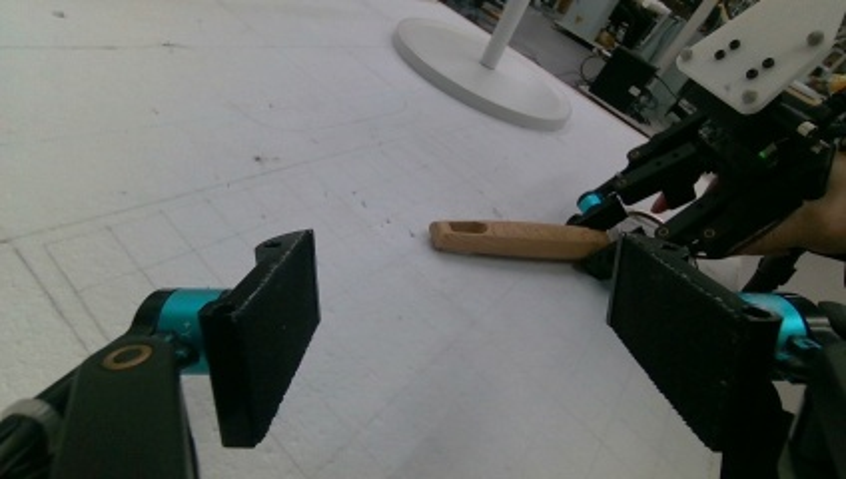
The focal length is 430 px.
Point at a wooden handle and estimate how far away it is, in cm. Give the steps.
Location: (497, 238)
Endpoints: (518, 255), (520, 221)
Apparent size = √((520 - 518)² + (255 - 221)²) = 34 px
Physical size ≈ 1.9 cm
Depth = focal length · physical size / apparent size = 430 · 1.9 / 34 = 24.0 cm
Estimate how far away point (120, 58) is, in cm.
24.3
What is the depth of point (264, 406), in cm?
7.3
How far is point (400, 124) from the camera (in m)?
0.316
